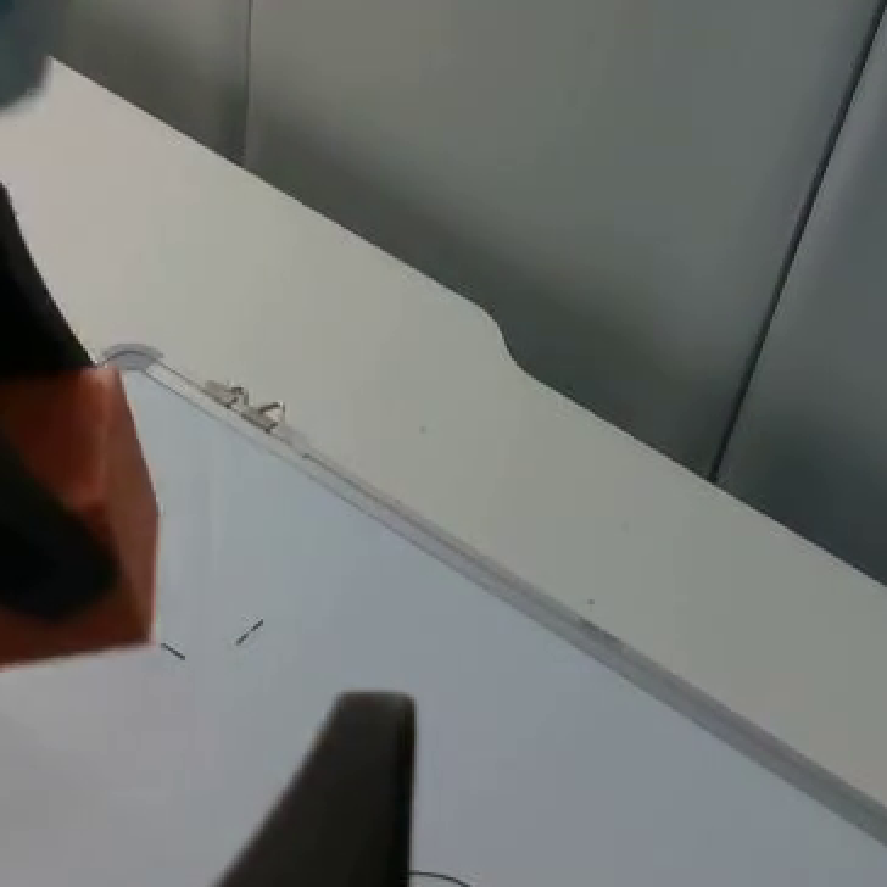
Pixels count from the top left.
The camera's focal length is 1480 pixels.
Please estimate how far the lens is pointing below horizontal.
40°

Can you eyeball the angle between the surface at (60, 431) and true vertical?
72°

